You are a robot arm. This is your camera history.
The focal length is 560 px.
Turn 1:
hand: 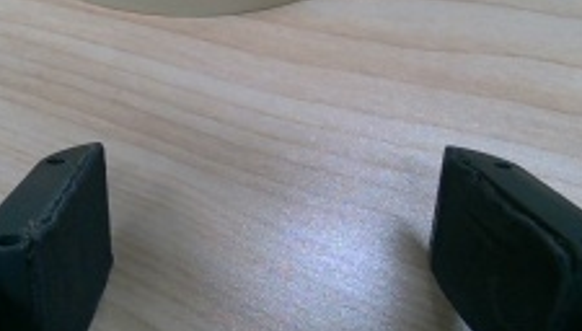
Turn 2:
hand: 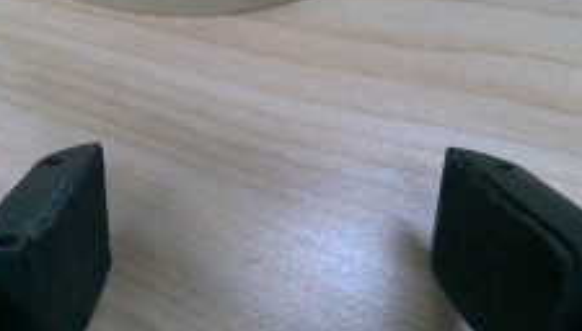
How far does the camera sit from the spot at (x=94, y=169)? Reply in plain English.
Judging by eye, the spot at (x=94, y=169) is 83mm from the camera.

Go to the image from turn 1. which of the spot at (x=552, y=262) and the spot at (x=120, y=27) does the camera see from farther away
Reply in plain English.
When the spot at (x=552, y=262) and the spot at (x=120, y=27) are compared by camera distance, the farther is the spot at (x=120, y=27).

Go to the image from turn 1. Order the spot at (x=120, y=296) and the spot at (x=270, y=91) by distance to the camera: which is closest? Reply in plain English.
For the spot at (x=120, y=296) versus the spot at (x=270, y=91), closer to the camera is the spot at (x=120, y=296).

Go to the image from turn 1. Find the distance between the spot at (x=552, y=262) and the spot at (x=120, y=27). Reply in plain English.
The spot at (x=552, y=262) and the spot at (x=120, y=27) sit about 103mm from each other.

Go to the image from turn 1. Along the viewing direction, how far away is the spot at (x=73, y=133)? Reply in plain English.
The range from the camera to the spot at (x=73, y=133) is 115mm.

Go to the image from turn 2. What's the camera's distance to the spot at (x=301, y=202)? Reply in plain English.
From the lens, the spot at (x=301, y=202) is about 113mm away.

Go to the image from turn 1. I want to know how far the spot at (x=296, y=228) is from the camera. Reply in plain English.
The spot at (x=296, y=228) is at a depth of 110mm.

